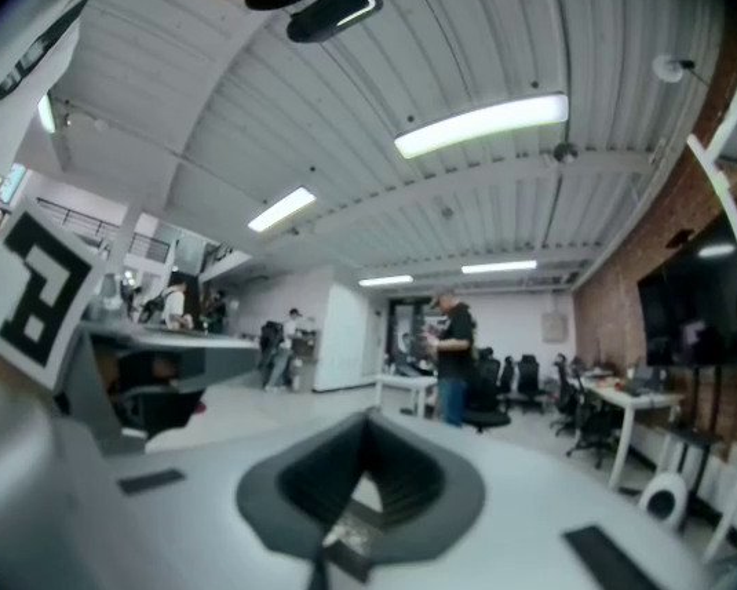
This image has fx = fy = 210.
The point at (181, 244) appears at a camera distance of 6184 mm.
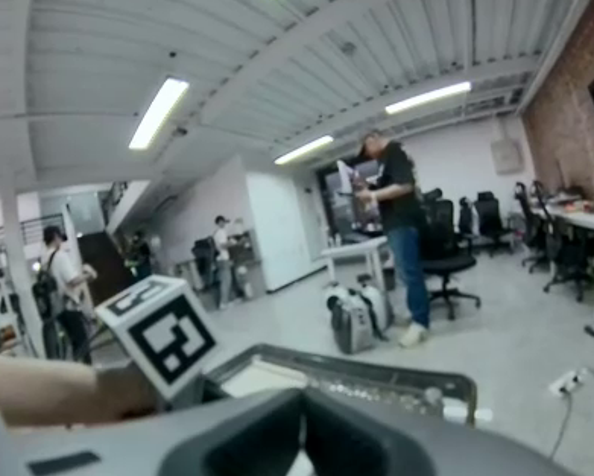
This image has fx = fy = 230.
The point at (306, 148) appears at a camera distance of 3833 mm.
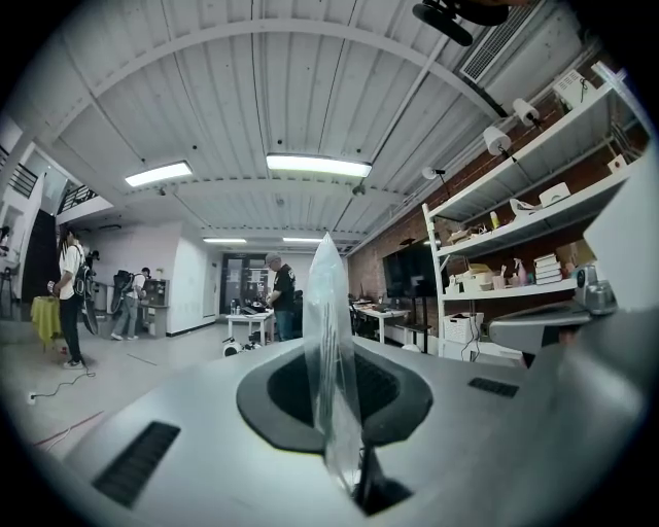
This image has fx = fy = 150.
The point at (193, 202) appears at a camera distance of 2468 mm.
